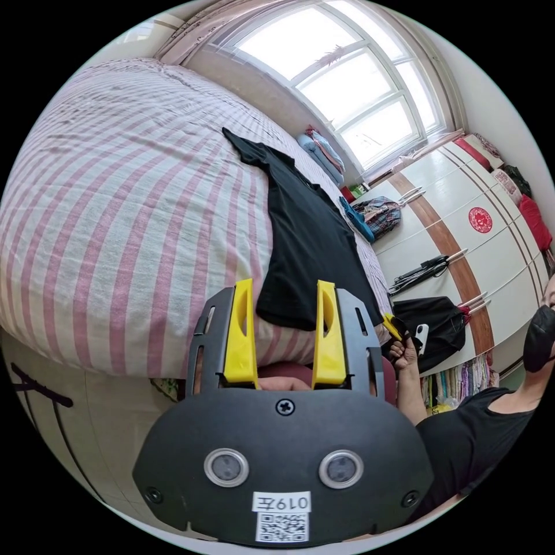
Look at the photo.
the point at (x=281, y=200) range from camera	48.6 cm.
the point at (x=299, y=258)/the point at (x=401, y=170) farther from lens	The point at (x=401, y=170).
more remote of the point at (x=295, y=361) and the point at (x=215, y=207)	The point at (x=295, y=361).
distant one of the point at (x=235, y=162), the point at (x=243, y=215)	The point at (x=235, y=162).
